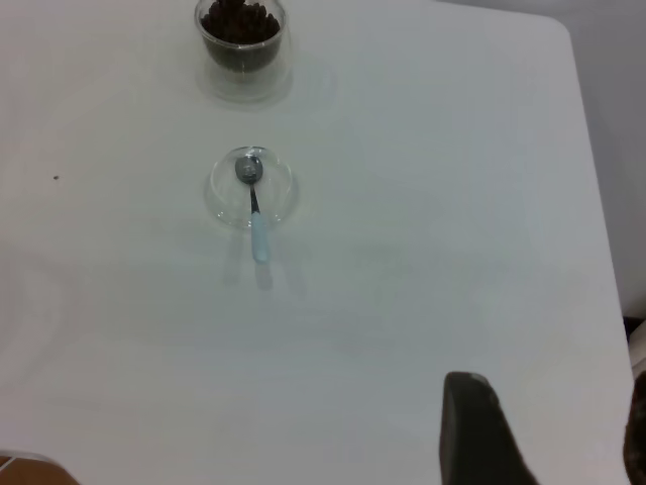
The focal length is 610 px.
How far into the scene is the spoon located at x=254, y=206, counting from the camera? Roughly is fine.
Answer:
55 centimeters from the camera.
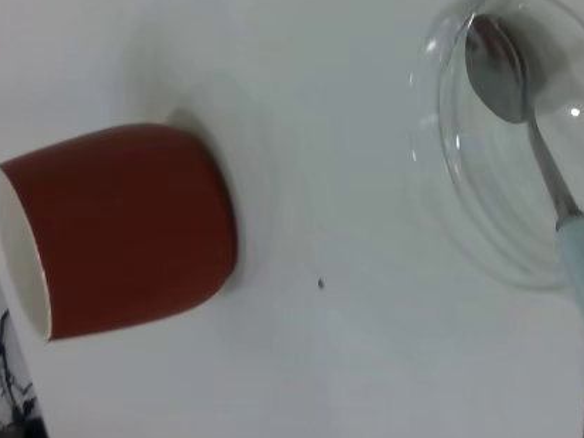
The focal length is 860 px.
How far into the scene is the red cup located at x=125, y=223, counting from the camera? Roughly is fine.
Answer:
36 centimeters from the camera.
